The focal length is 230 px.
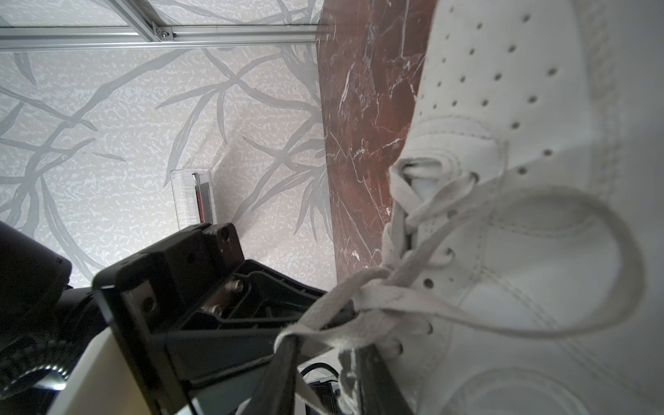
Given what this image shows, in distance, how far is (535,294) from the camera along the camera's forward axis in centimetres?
6.6

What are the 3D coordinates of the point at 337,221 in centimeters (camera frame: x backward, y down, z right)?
(-59.8, 2.9, 3.4)

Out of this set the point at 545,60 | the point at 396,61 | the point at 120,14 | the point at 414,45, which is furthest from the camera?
the point at 120,14

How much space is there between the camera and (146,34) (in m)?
0.532

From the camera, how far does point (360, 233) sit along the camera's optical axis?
42.0 centimetres

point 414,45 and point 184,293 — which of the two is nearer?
point 184,293

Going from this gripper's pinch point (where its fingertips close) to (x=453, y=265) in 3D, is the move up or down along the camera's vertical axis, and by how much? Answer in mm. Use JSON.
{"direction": "up", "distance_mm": 33}

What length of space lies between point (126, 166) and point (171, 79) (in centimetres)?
24.6

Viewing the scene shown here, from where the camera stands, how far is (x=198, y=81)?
2.022 ft

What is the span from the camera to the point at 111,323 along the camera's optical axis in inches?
3.99

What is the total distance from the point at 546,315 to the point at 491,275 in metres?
0.015

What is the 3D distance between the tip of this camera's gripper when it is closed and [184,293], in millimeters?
75

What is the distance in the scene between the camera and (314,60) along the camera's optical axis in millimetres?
655

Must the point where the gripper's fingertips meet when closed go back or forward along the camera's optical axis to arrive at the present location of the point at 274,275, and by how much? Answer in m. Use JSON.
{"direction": "forward", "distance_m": 0.050}

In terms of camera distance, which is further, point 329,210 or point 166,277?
point 329,210

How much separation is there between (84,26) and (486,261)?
0.858m

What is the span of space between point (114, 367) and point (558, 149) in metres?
0.174

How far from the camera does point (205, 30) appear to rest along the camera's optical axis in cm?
57.8

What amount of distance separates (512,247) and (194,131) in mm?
726

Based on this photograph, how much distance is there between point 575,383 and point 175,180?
64.4 cm

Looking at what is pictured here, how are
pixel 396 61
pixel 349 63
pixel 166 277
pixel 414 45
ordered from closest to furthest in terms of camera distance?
1. pixel 166 277
2. pixel 414 45
3. pixel 396 61
4. pixel 349 63

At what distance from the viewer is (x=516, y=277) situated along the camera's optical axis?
69mm

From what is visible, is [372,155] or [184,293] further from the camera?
[372,155]

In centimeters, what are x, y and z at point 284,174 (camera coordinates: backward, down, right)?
(-69.3, -9.5, -11.7)

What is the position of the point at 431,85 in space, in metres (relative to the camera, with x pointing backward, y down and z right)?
(-0.094, -0.047, 0.044)

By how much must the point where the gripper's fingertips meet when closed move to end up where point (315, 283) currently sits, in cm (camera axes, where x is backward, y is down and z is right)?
(-67.2, 17.7, -2.4)

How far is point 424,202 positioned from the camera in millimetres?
87
